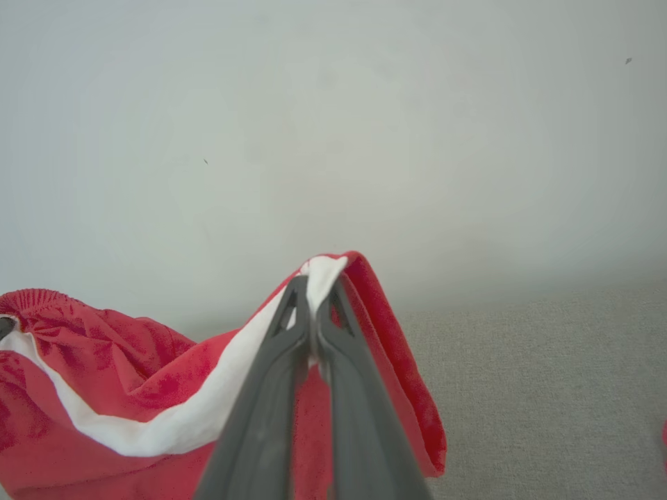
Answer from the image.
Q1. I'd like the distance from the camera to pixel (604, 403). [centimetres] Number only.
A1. 27.4

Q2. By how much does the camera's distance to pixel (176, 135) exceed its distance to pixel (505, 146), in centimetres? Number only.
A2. 9.3

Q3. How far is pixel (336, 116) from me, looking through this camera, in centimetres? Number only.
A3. 49.8

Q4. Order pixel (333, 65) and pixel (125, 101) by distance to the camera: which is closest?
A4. pixel (333, 65)

